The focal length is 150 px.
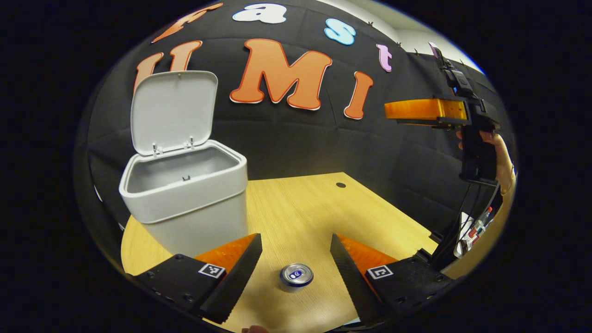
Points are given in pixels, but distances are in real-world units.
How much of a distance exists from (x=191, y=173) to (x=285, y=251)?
37.4 centimetres

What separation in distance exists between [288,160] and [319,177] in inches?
10.13

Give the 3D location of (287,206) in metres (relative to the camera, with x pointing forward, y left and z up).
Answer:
(0.602, 0.035, -0.166)

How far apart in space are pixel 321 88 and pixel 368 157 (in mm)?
698

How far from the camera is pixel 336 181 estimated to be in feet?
2.886

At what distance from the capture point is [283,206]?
0.600m

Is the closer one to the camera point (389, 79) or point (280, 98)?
point (280, 98)

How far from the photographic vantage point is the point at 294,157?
0.743 meters

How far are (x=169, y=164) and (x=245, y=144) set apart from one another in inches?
13.87

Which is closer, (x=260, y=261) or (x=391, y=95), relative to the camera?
(x=260, y=261)

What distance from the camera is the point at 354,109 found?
704 mm

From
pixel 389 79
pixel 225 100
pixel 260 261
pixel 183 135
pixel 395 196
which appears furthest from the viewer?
pixel 395 196

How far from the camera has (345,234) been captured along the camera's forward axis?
0.477 meters

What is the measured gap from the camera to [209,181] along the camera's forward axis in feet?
0.605

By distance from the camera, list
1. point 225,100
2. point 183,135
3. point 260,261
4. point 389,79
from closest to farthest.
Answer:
point 183,135 → point 260,261 → point 225,100 → point 389,79

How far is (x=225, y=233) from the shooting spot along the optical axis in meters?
0.251

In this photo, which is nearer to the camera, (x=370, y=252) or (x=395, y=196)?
(x=370, y=252)

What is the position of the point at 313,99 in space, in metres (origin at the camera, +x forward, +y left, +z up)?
(0.569, -0.074, 0.356)

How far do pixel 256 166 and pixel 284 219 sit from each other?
1.031 feet

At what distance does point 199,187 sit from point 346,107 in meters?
0.754

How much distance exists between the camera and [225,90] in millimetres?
402

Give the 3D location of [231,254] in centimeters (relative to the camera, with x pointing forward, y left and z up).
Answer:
(9.5, 5.3, -7.7)

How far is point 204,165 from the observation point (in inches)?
14.22
